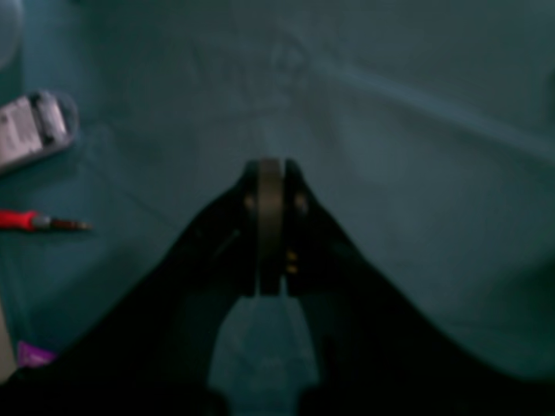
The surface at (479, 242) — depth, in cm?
approximately 18.7 centimetres

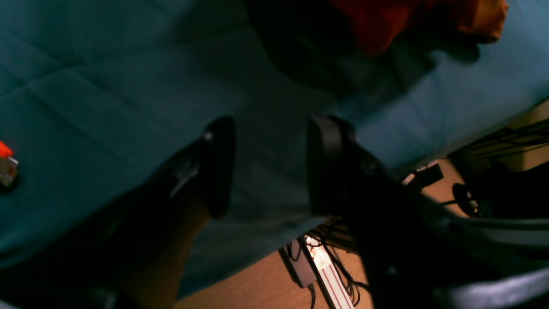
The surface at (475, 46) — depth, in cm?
approximately 25.4 centimetres

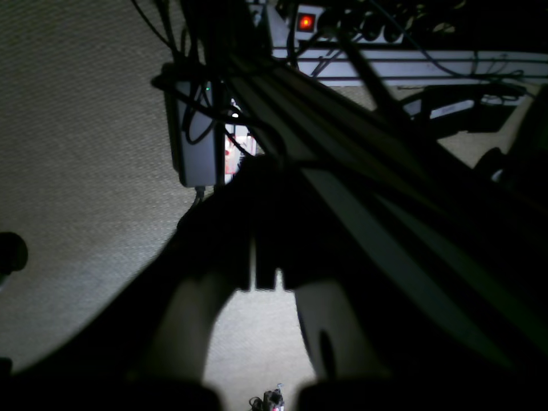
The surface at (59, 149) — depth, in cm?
approximately 56.0 centimetres

